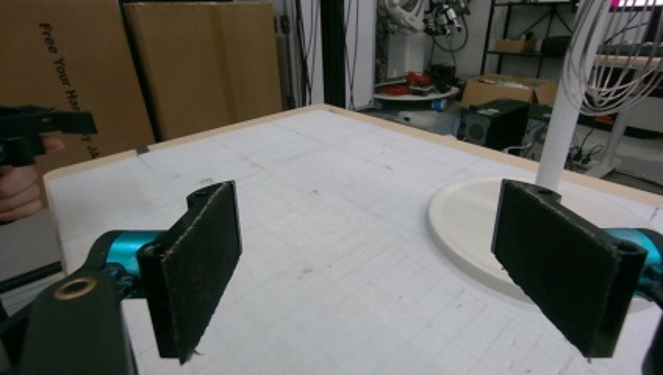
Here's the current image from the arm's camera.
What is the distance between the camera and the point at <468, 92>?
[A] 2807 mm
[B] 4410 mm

[A] 2807 mm

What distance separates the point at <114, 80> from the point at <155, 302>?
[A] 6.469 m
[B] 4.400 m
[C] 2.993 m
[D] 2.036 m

[D] 2.036 m

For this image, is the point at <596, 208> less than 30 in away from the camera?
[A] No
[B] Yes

[B] Yes

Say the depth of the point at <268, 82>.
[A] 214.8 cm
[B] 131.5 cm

[A] 214.8 cm

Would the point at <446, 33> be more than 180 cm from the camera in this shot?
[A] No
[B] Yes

[B] Yes

